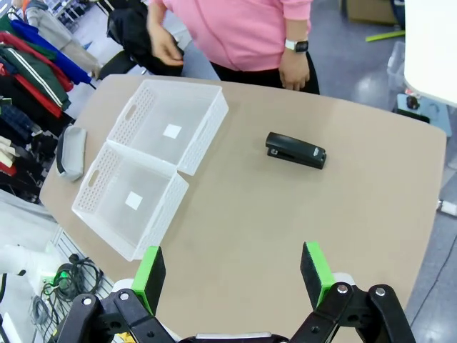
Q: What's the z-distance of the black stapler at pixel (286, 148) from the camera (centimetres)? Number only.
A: 47.3
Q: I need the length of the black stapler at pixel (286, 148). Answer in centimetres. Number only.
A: 11.8
